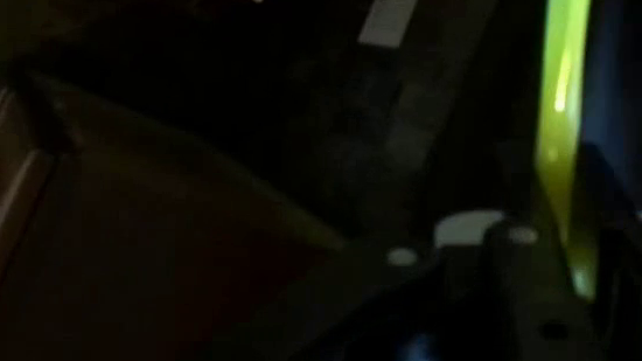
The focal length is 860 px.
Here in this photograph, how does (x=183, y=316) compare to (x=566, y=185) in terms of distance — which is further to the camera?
(x=183, y=316)

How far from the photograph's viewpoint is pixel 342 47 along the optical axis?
47.75 inches

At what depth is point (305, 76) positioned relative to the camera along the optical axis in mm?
1315

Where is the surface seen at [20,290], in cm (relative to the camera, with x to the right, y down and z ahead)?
(-25.4, 9.2, 76.4)

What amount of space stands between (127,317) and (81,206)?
0.372ft

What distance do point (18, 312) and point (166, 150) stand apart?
0.44 meters

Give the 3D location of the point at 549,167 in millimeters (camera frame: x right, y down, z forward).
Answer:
(40, -2, 148)

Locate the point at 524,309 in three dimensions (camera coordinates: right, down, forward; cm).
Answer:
(2.5, 1.5, 10.4)

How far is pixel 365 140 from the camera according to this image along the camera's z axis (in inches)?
42.48

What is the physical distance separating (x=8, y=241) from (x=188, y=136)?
32.04 inches

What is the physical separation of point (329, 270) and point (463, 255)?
2.5 cm

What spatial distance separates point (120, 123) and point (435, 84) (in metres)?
0.54

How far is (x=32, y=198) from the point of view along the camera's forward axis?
753mm

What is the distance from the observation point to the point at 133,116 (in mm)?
1520

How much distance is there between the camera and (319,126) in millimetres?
1223

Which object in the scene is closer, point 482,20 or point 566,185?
point 566,185

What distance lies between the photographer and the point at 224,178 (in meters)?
1.12

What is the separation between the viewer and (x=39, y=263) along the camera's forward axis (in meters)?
0.77

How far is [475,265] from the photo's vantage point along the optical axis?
13.1 cm

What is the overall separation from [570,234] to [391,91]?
90.7cm
